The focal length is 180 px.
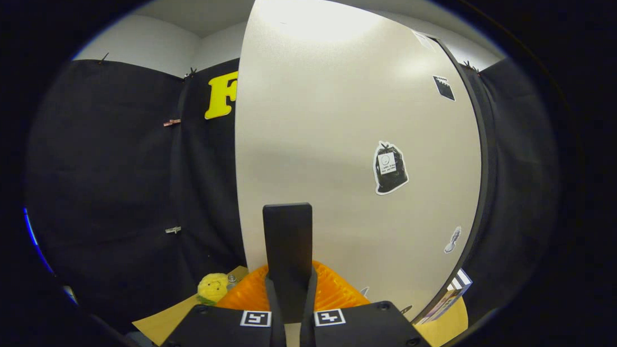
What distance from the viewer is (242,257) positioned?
0.815 meters

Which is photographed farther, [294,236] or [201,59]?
[201,59]

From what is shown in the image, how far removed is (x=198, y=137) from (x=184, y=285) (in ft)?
3.356

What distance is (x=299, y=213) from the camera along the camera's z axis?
112 mm

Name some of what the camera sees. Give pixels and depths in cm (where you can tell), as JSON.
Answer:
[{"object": "dark upright handle", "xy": [287, 228], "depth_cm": 11.0}, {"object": "small yellow plush toy", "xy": [212, 287], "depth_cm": 49.6}, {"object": "white cabinet door", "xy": [345, 144]}, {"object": "wooden tabletop", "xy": [168, 321]}]

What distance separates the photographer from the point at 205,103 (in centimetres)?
84.2

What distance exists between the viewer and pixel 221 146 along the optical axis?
2.708 feet

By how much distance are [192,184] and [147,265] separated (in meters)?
0.600

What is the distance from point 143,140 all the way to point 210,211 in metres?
0.581

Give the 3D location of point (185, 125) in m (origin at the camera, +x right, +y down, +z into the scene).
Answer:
(-0.688, -0.329, 0.851)

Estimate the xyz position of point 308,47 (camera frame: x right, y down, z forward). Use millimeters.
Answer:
(3, -137, 135)

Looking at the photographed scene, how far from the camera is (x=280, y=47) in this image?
0.136 meters

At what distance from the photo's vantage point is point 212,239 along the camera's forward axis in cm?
83.9

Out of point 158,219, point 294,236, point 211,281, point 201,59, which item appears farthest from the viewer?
point 201,59

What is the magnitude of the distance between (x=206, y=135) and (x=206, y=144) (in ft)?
0.190

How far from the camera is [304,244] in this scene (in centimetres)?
11.1

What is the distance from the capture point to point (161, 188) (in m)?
0.751

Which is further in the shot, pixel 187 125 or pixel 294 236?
pixel 187 125
